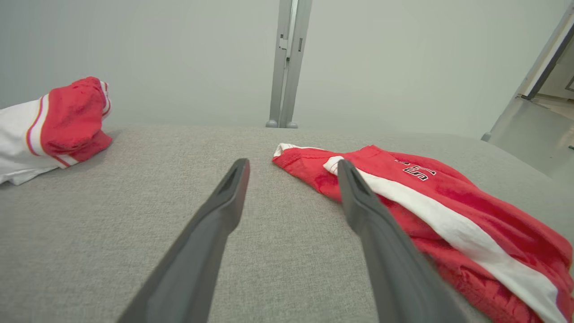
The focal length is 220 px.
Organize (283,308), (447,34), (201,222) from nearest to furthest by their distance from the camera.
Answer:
(201,222) < (283,308) < (447,34)

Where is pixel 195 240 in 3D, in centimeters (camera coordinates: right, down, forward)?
(-2.8, 2.6, 6.6)

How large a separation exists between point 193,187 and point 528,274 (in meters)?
0.333

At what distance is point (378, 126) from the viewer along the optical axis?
2.725 ft

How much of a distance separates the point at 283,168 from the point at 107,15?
58.1 centimetres

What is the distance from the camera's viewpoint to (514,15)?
68.5 cm

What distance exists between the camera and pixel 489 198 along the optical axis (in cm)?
21.0

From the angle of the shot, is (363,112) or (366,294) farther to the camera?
(363,112)

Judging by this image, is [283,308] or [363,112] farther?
[363,112]

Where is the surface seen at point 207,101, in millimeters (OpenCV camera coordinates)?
(-241, -158, 663)

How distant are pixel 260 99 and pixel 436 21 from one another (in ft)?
1.923

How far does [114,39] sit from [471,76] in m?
1.139

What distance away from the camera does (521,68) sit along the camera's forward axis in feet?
2.662

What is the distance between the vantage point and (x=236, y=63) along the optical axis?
2.037 ft

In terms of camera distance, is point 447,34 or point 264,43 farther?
point 447,34

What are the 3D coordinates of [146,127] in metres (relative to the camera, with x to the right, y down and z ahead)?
(-0.241, -0.046, 0.373)

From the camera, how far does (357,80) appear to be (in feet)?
2.325

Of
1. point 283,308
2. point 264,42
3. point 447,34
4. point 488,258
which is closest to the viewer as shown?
point 283,308

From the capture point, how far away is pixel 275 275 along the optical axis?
0.613 feet

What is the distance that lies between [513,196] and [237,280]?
1.429 feet

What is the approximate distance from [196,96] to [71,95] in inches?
15.53

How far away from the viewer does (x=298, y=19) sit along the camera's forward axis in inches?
22.94

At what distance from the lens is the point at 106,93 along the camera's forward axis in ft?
1.012
